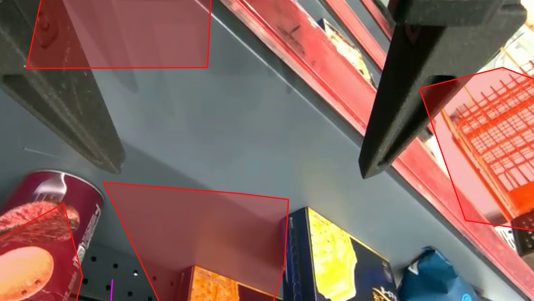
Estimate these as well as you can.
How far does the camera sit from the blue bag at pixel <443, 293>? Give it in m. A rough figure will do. 0.37
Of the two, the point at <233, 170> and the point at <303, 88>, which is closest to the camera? point at <303, 88>
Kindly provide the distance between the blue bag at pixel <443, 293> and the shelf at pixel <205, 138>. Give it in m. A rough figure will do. 0.34
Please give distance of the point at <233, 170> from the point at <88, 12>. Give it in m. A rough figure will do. 0.16
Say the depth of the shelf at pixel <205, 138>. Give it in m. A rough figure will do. 0.26
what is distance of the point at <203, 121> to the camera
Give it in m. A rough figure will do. 0.25
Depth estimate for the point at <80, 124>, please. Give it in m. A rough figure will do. 0.09
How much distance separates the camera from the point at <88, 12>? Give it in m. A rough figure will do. 0.19
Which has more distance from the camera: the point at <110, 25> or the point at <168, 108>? point at <168, 108>
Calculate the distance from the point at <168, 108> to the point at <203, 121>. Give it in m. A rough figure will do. 0.03
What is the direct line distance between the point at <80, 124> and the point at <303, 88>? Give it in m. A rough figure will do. 0.17
